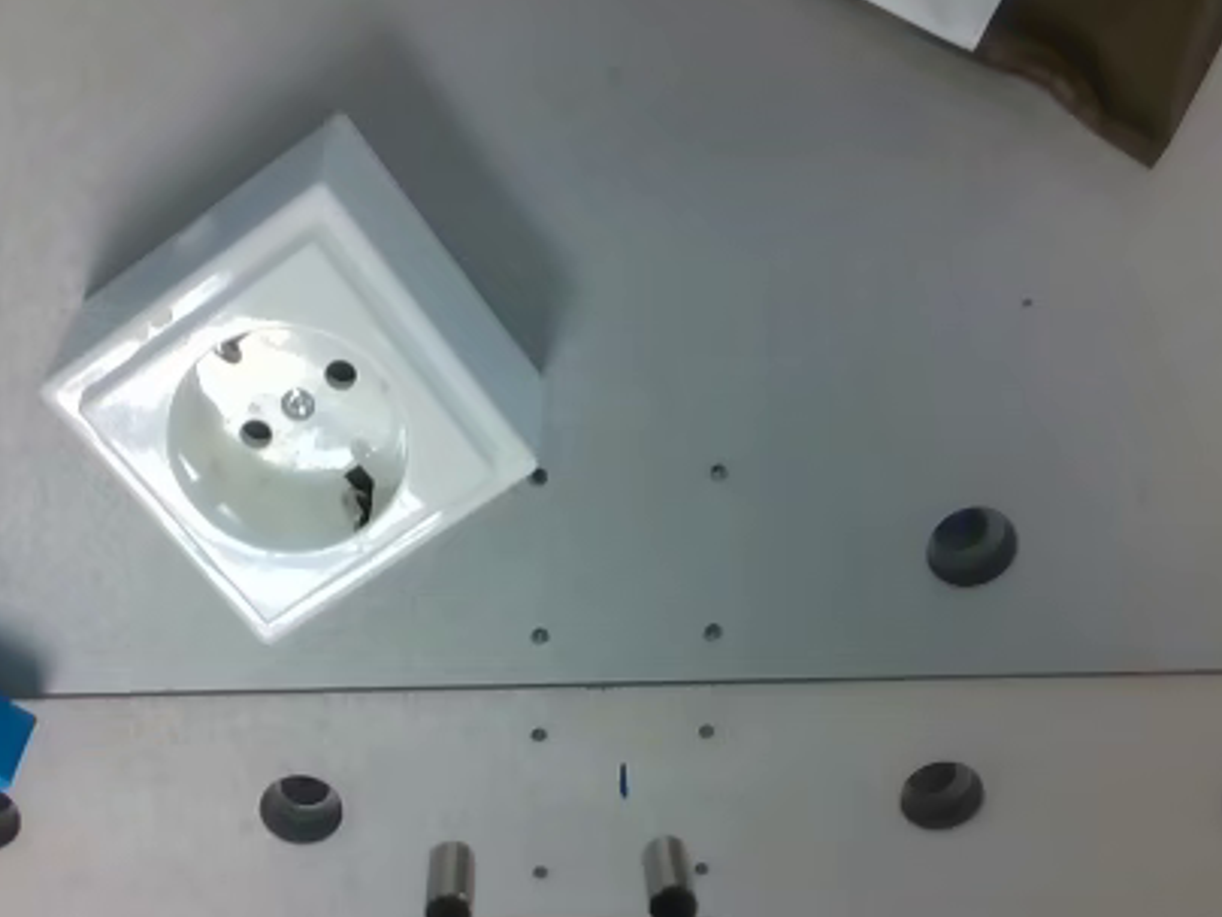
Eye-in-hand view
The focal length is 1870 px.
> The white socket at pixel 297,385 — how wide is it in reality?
7.0 centimetres
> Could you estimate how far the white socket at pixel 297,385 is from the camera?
32.1 centimetres
